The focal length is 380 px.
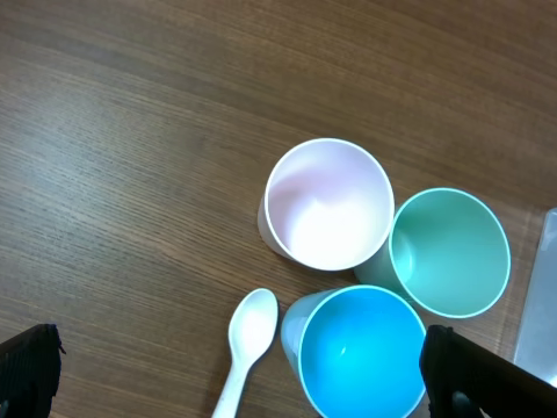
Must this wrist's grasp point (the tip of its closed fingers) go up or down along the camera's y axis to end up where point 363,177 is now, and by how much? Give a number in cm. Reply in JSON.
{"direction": "up", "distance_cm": 5.3}

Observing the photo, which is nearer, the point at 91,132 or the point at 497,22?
the point at 91,132

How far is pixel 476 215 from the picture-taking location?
0.794 ft

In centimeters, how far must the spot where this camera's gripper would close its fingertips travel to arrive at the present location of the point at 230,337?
18.2

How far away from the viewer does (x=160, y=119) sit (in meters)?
0.288

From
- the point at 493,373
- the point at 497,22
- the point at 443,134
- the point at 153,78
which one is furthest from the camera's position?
the point at 497,22

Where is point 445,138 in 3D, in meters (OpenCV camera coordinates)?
(0.143, -0.061, 0.339)

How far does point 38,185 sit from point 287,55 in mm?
223

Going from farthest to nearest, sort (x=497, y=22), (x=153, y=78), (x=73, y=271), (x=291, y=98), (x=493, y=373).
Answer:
(x=497, y=22)
(x=291, y=98)
(x=153, y=78)
(x=73, y=271)
(x=493, y=373)

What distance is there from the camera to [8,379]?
0.070m

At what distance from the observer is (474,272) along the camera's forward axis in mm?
249

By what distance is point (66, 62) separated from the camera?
27.9 centimetres

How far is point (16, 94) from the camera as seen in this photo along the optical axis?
267mm

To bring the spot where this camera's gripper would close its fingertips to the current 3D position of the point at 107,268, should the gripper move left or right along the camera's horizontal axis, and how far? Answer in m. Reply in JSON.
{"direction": "left", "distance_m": 0.114}

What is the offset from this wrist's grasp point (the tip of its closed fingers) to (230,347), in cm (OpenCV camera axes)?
(-2.5, 6.6, 17.5)

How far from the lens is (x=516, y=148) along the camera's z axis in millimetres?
353

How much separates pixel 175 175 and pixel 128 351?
13.1cm

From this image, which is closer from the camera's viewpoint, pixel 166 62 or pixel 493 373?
pixel 493 373

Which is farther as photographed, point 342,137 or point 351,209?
point 342,137

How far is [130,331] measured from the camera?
0.845 feet

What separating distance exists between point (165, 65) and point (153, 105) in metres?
0.035

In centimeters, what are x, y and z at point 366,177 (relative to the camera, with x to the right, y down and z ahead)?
(5.2, -1.9, 23.5)

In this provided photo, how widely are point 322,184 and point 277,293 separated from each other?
0.288 feet

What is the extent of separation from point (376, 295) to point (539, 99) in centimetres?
27.9

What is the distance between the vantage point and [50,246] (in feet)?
0.836

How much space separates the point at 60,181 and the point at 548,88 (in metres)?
0.434

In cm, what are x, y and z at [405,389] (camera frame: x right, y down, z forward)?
(7.0, 10.0, 21.5)
